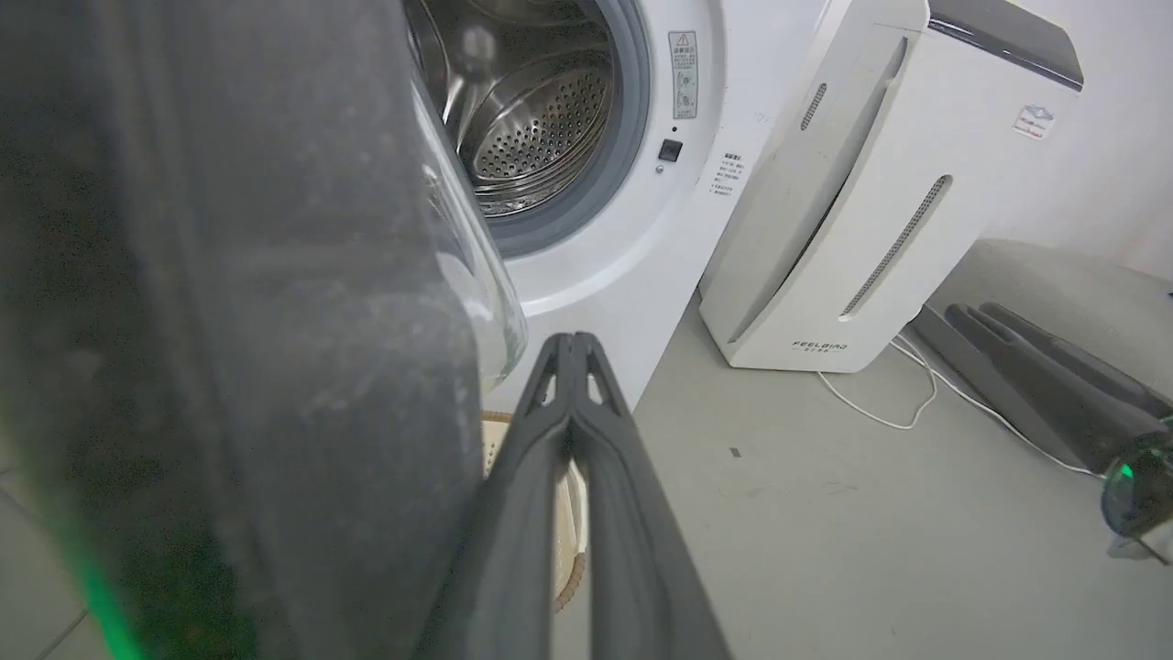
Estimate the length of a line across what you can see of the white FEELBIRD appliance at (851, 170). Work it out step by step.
Real size ~ 39.5 cm
Edge pixels: (784, 134), (977, 237)
Size in the image = sqrt((977 - 784)**2 + (237 - 134)**2) = 219 px
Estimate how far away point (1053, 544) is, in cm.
79.2
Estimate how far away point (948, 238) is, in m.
0.79
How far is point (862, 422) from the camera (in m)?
0.95
